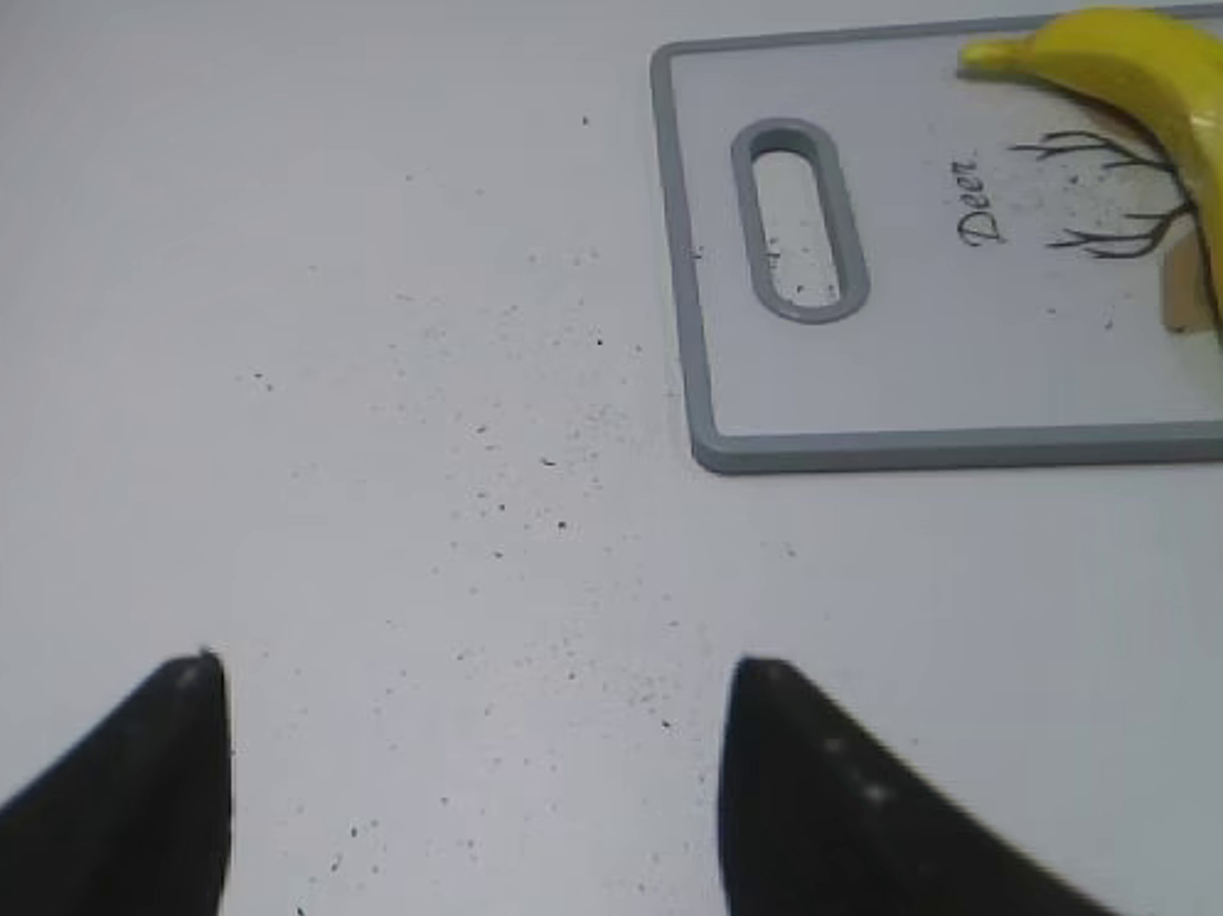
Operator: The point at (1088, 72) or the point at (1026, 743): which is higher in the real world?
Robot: point at (1088, 72)
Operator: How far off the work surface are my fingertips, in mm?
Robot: 219
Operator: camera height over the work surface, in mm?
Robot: 333
